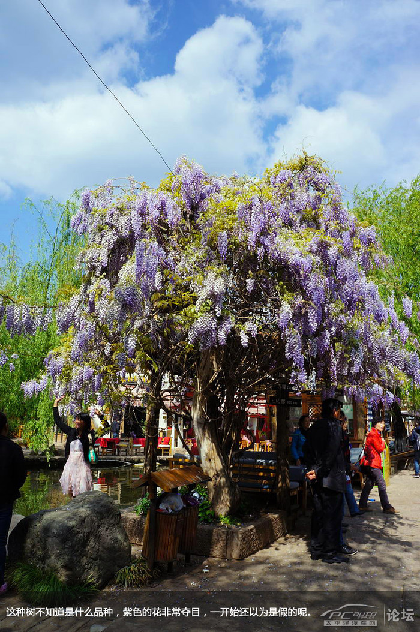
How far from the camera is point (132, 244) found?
6.99m

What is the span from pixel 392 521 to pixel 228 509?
335 centimetres

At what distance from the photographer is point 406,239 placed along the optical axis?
59.9 feet

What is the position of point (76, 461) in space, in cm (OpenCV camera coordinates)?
(-189, 206, 733)

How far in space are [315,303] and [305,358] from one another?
1.47 m

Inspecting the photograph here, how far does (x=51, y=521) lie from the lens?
5.27 m

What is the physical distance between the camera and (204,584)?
538 centimetres

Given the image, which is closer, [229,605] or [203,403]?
[229,605]

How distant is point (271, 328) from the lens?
6.96 meters

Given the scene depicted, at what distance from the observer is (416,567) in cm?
590

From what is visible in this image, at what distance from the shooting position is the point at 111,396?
259 inches

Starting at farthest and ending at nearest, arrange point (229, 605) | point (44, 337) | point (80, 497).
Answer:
point (44, 337)
point (80, 497)
point (229, 605)

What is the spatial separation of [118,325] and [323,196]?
3.28 metres

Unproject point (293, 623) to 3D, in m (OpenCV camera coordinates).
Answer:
(0.70, 2.59, 4.34)

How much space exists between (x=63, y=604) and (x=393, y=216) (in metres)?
18.0

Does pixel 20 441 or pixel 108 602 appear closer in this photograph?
pixel 108 602

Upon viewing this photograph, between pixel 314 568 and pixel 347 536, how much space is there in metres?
1.76

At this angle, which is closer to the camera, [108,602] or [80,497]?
[108,602]

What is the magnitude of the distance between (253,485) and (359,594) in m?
3.84

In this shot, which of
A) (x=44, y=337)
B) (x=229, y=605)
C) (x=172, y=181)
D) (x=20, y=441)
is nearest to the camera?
(x=229, y=605)

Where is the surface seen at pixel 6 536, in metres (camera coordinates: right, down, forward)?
(-2.00, 2.18, 5.09)

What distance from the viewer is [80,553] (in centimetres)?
515

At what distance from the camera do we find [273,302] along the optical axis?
6.45 meters
